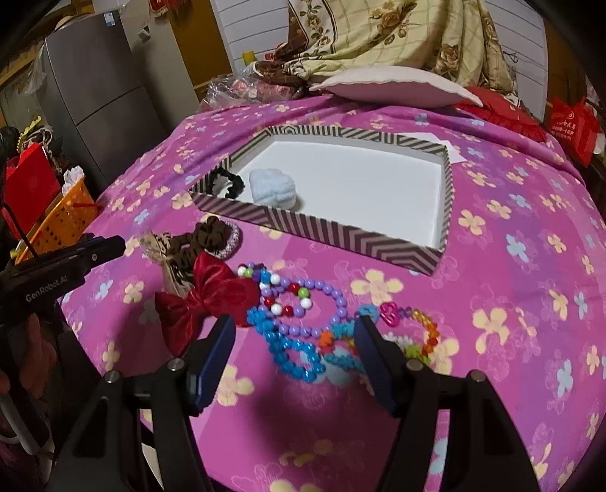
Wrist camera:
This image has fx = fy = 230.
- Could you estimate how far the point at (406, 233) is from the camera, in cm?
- 22.4 cm.
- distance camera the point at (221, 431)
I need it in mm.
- 141 mm.
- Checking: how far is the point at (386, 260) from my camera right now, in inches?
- 8.2 in.
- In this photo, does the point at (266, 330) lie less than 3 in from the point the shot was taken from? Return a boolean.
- False
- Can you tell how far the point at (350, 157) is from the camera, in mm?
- 337 mm.
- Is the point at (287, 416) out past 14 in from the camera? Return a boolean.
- False
